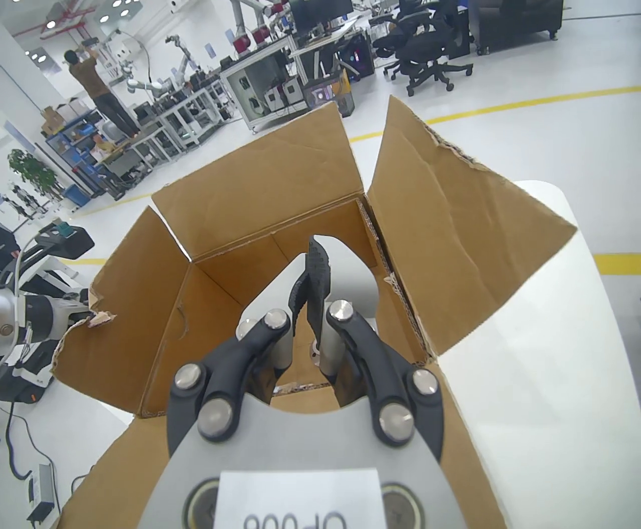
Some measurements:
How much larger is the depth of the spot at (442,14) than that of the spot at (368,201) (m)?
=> 1.67 meters
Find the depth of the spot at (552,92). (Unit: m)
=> 1.55 meters
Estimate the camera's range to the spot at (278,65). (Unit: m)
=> 3.10 meters
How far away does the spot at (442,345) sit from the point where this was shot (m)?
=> 0.17 meters
